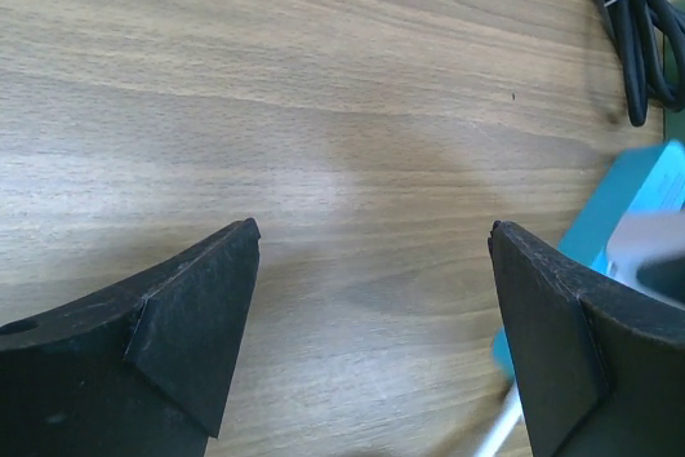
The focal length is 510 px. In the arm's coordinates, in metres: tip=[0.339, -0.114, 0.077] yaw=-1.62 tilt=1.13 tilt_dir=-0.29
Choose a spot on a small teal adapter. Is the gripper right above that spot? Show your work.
Small teal adapter: pixel (655, 177)
Spot straight below the gripper: (307, 241)
Offset right in the picture ≈ 0.180 m
Offset up in the picture ≈ 0.036 m
Picture right, in the arm's axes = (cos(yaw), sin(yaw)) = (cos(-1.62), sin(-1.62)) = (-0.049, -0.999)
Picture up, in the arm's axes = (-sin(yaw), cos(yaw)) = (0.999, -0.049)
Move = offset right * picture right + offset up * picture up = 0.180 * (-0.049, -0.999) + 0.036 * (0.999, -0.049) = (0.027, -0.182) m
New position = tip + move = (0.339, -0.114) + (0.027, -0.182) = (0.366, -0.296) m
Length of the move = sqrt(0.027^2 + (-0.182)^2) = 0.184 m
Lined up (within 0.02 m)? 0.184 >= 0.02, so no
